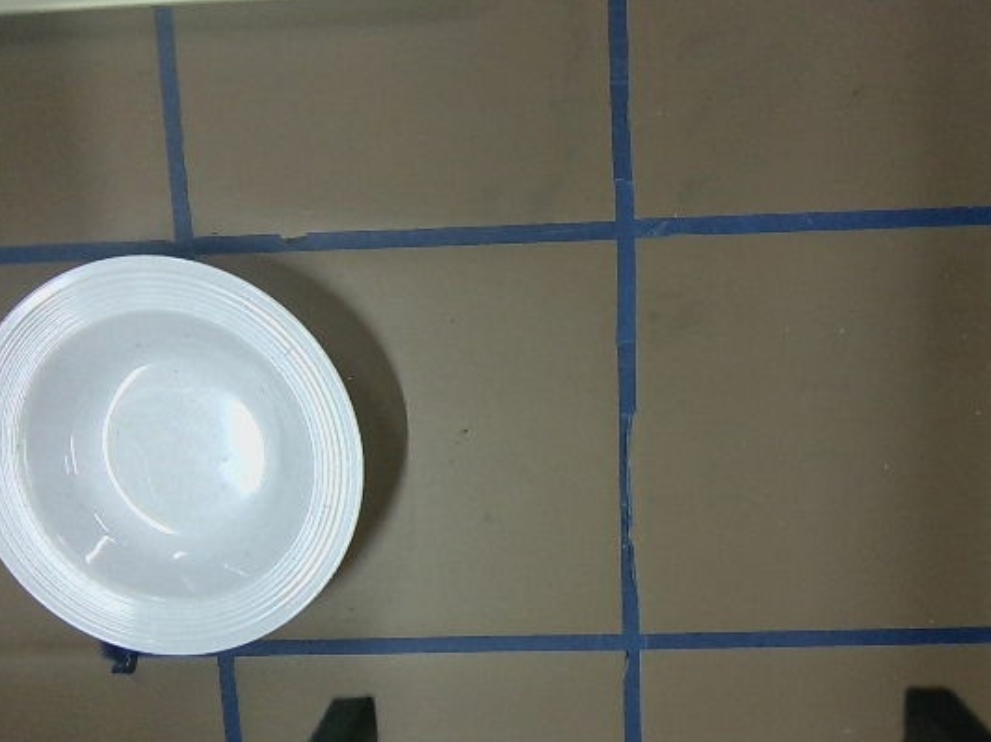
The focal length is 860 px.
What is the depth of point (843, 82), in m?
0.454
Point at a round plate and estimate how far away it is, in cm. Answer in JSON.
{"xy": [168, 478], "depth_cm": 49.4}
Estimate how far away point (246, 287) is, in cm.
44.9
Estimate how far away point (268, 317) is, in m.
0.452
